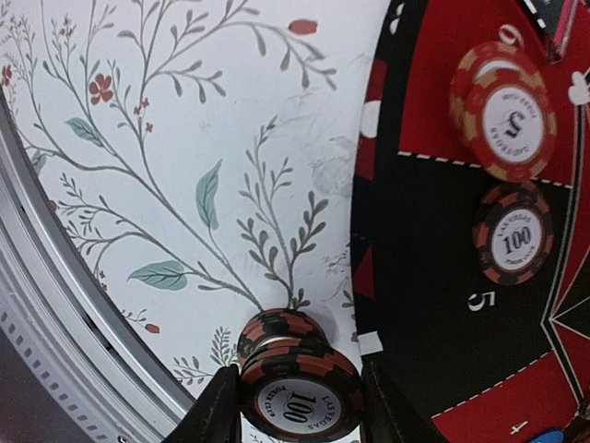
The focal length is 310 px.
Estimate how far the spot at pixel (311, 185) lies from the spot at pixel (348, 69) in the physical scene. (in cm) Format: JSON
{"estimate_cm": 4.7}
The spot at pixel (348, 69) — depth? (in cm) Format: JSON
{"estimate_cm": 10.8}
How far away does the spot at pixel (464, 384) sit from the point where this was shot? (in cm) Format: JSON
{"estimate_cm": 13.1}
